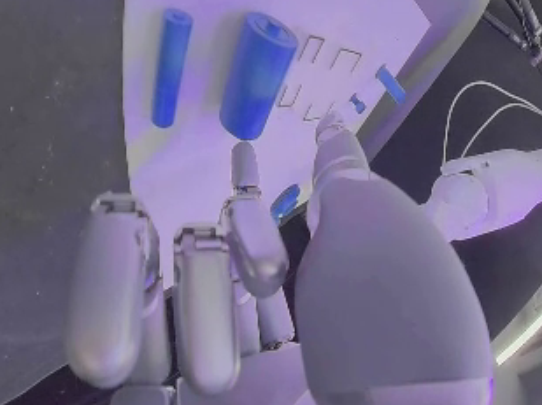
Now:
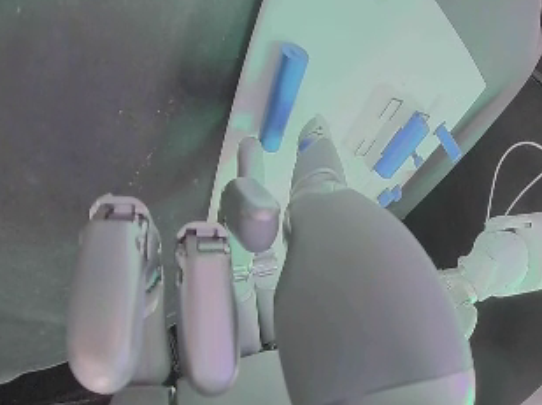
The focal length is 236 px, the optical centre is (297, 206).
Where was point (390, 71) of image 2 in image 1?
[309, 8]
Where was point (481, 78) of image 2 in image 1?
[425, 18]
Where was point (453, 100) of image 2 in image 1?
[393, 41]
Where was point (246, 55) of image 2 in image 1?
[129, 14]
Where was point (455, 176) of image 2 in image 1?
[408, 123]
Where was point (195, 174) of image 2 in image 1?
[105, 155]
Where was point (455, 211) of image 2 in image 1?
[410, 158]
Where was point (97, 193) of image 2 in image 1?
[11, 198]
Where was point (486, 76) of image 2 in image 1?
[431, 16]
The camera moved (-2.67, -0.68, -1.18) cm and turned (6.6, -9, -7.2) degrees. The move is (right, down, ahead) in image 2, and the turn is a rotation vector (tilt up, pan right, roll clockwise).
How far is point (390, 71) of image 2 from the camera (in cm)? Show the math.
Same point in image 1: (309, 8)
Lens distortion: too large to triangulate
Estimated depth ≈ 15.8 cm
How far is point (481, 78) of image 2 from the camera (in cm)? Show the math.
Same point in image 1: (425, 18)
Lens distortion: too large to triangulate
Estimated depth ≈ 26.0 cm
